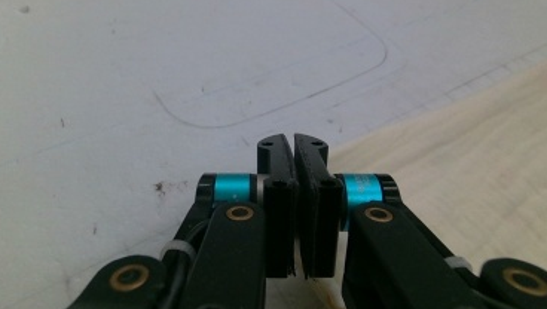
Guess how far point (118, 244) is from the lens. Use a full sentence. The estimated depth of point (118, 244) from the camera is 11.3 cm.
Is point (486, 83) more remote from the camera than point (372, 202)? yes
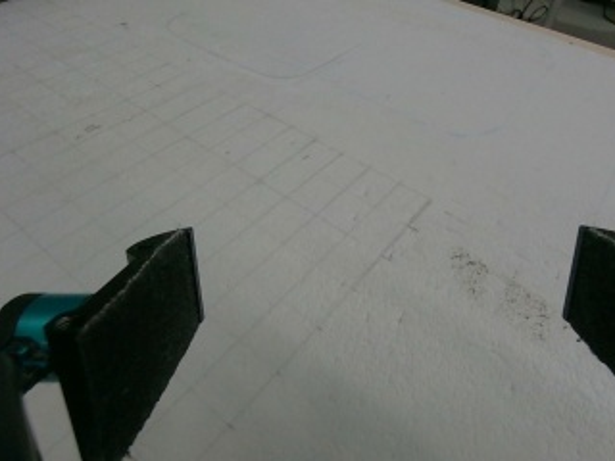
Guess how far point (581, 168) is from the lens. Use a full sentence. The estimated depth of point (581, 168) from the camera is 23.6 cm.
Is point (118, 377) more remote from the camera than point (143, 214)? no
